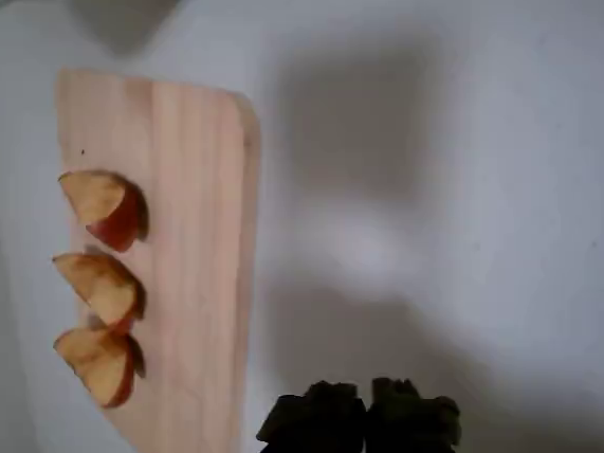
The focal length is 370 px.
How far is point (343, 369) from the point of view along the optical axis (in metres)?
0.12

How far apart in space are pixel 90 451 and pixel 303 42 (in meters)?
0.37

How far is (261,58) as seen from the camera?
0.373 ft

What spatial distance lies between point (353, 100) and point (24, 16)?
236 millimetres

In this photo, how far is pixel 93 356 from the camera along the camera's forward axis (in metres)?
0.17

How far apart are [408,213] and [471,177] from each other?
0.02 m

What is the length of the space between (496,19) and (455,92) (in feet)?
0.05

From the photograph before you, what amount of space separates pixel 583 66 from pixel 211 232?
0.11m

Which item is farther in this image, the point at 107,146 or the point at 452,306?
the point at 107,146

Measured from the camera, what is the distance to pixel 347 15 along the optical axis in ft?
0.31

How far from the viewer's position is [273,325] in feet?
0.44

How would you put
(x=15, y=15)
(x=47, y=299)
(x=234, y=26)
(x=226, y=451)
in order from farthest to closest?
(x=47, y=299)
(x=15, y=15)
(x=226, y=451)
(x=234, y=26)

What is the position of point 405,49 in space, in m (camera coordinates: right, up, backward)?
(0.024, 0.041, -0.088)

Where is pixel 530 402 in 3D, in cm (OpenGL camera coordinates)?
(5.4, -4.1, -8.8)

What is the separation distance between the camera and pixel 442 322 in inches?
3.78

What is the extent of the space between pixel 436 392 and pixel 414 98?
0.252 feet

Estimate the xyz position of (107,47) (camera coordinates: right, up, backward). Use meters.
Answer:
(-0.089, 0.081, -0.166)

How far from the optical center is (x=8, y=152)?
27.7 cm

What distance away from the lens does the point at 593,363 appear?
7.9cm

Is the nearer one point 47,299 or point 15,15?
point 15,15

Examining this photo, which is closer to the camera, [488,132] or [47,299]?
[488,132]

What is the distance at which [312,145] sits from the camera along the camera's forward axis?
0.354ft

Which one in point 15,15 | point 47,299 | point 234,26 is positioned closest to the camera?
point 234,26
